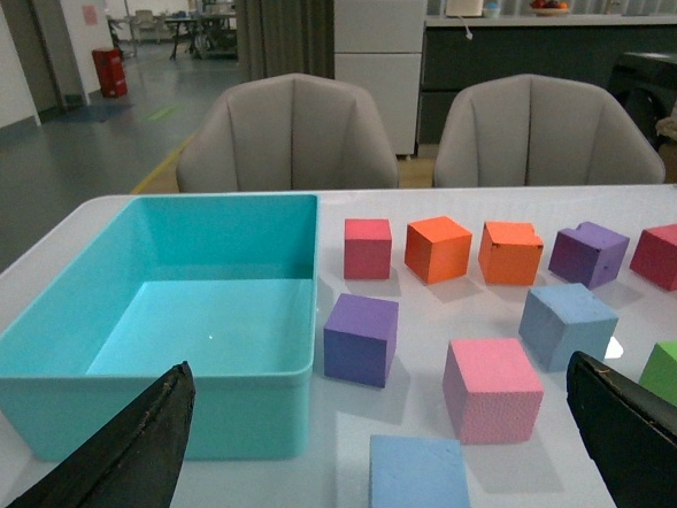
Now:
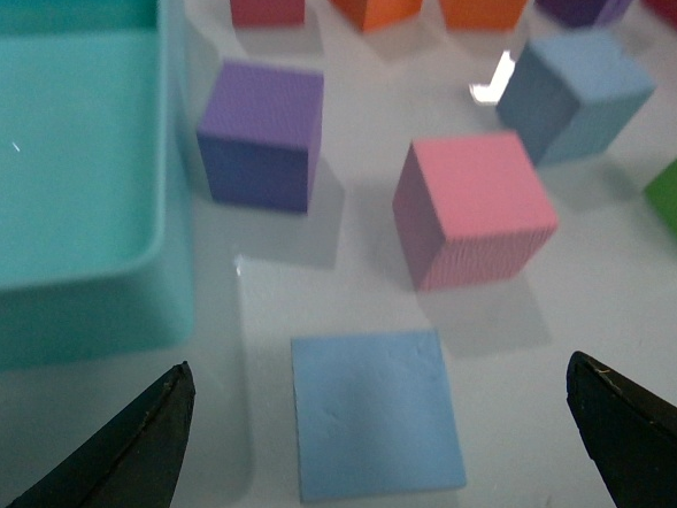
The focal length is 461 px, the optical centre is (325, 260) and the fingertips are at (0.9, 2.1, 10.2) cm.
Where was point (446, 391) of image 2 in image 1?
[463, 474]
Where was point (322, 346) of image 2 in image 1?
[389, 441]
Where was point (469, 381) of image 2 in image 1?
[495, 507]
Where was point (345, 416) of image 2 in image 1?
[400, 478]
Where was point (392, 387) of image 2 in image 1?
[429, 467]
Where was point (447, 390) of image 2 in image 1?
[464, 473]
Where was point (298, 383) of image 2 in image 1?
[373, 459]
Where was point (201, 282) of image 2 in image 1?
[312, 425]
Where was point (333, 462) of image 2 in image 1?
[391, 500]
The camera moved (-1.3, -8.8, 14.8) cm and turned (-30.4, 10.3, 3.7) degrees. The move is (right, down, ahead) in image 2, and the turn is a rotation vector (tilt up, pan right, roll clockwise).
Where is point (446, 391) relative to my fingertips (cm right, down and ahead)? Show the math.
In image 1: (463, 474)
Lens distortion: small
Without the rotation = (463, 474) rotated by (30.4, -10.3, -3.7) degrees = (371, 207)
Disparity in y = 207 - 391 = -184 px
Pixels from centre = 207 - 260 = -53 px
Depth = (focal length · move down - pixels from centre · move ahead) / disparity = (461 · (-8.8) - (-53) · 14.8) / (-184) = (-4056.8 - (-784.4)) / (-184) = -3272.4 / (-184) = 17.8 cm
Right of the camera = (x - centre x) · depth / focal length = (446 - 325) · 17.8 / 461 = 4.7 cm
Down from the camera = (y - centre y) · depth / focal length = (391 - 260) · 17.8 / 461 = 5.1 cm
From the fingertips = (right, down, depth) - fingertips = (4.7, 5.1, 17.8) - (0.9, 2.1, 10.2) = (3.8, 3.0, 7.6) cm
Between the fingers? no
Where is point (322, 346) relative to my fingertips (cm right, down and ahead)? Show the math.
In image 1: (389, 441)
Lens distortion: small
Without the rotation = (389, 441) rotated by (30.4, -10.3, -3.7) degrees = (306, 185)
Disparity in y = 185 - 346 = -161 px
Pixels from centre = 185 - 260 = -75 px
Depth = (focal length · move down - pixels from centre · move ahead) / disparity = (461 · (-8.8) - (-75) · 14.8) / (-161) = (-4056.8 - (-1110)) / (-161) = -2946.8 / (-161) = 18.3 cm
Right of the camera = (x - centre x) · depth / focal length = (322 - 325) · 18.3 / 461 = -0.1 cm
Down from the camera = (y - centre y) · depth / focal length = (346 - 260) · 18.3 / 461 = 3.4 cm
From the fingertips = (right, down, depth) - fingertips = (-0.1, 3.4, 18.3) - (0.9, 2.1, 10.2) = (-1.0, 1.3, 8.1) cm
Between the fingers? no
